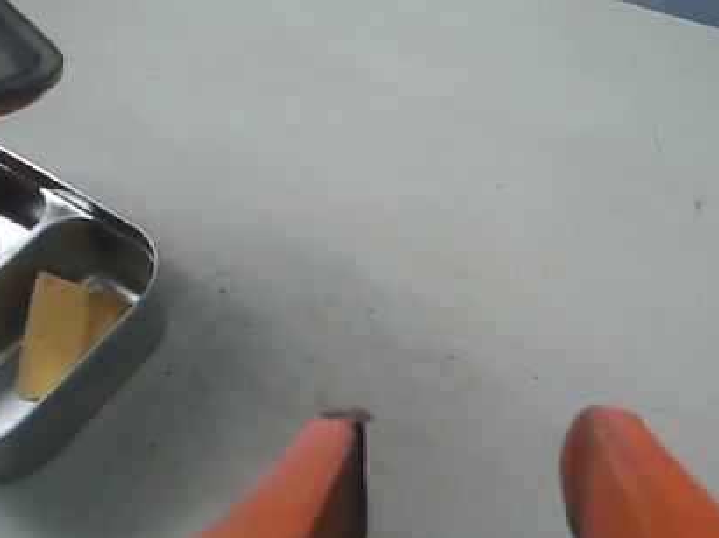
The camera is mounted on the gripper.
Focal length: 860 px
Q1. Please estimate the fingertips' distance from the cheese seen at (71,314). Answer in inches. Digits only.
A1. 15.9

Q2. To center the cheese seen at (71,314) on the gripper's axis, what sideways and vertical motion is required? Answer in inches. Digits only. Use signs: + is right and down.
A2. [-8.4, 4.9]

